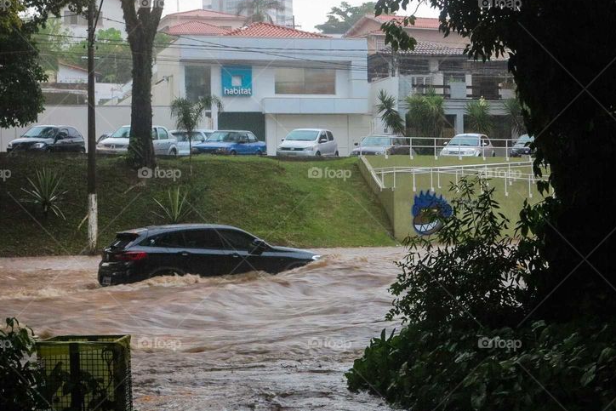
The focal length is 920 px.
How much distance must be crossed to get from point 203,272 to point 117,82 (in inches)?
2149

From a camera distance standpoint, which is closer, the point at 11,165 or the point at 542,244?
the point at 542,244

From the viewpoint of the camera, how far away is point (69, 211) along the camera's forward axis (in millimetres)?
29424

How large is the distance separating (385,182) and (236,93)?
1619 centimetres

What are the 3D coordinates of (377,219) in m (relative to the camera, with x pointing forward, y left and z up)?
(32.06, -2.41, -0.50)

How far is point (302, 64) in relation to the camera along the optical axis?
47.7 metres

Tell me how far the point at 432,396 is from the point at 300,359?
509 centimetres

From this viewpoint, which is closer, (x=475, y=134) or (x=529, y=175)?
(x=529, y=175)

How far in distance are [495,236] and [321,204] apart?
24.0 metres

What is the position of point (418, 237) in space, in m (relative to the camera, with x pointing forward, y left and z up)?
(8.89, -1.06, -0.31)

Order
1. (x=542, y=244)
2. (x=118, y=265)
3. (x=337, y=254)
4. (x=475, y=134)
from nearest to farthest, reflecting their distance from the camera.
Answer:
(x=542, y=244)
(x=118, y=265)
(x=337, y=254)
(x=475, y=134)

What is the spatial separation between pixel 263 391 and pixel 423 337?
2.25 m

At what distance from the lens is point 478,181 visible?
9.63m

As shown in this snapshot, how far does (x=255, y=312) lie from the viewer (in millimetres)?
17335

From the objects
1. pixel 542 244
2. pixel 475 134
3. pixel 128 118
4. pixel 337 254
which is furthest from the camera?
pixel 128 118

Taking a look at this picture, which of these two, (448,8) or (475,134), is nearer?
(448,8)

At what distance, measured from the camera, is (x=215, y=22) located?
69.0 meters

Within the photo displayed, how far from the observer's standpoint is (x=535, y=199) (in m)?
32.7

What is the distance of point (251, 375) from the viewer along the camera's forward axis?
11091 millimetres

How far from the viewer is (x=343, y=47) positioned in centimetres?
4747

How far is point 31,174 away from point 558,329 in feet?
85.4

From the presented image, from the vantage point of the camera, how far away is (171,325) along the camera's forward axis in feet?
52.3

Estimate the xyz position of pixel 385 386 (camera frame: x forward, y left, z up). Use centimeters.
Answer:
(853, -72, -167)
